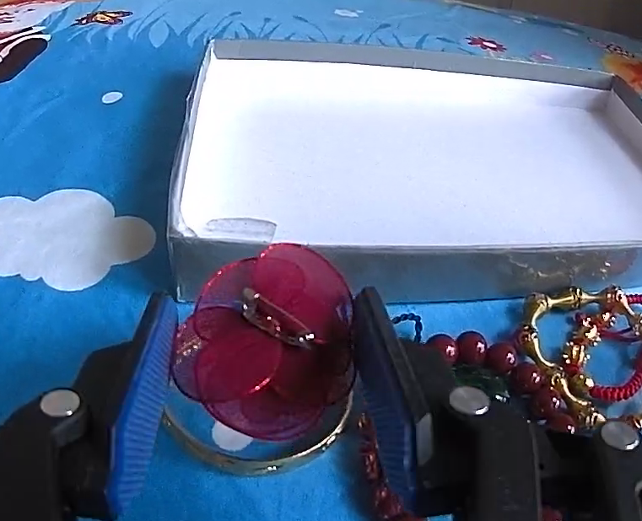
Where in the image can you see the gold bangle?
(260, 452)

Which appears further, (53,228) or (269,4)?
(269,4)

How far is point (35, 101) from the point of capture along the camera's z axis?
275 millimetres

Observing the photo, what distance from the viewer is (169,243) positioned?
0.545ft

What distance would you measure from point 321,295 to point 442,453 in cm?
5.8

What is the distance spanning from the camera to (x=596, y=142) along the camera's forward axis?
0.306 metres

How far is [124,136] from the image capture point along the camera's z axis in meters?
0.257

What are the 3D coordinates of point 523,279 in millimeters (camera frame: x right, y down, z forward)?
(81, 10, 198)

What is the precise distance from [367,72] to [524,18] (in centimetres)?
32.0

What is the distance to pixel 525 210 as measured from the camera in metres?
0.248

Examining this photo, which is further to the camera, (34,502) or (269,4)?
(269,4)

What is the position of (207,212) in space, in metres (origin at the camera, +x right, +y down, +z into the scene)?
(-0.048, -0.020, 0.220)

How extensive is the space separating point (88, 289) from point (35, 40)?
0.856 ft

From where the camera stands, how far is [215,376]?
0.111 m

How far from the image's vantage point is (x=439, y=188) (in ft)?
0.825

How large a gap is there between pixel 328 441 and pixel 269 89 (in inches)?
8.28

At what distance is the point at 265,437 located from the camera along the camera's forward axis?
0.115m

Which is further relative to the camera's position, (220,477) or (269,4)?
(269,4)

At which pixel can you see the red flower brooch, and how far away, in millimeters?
(268, 348), 114 millimeters
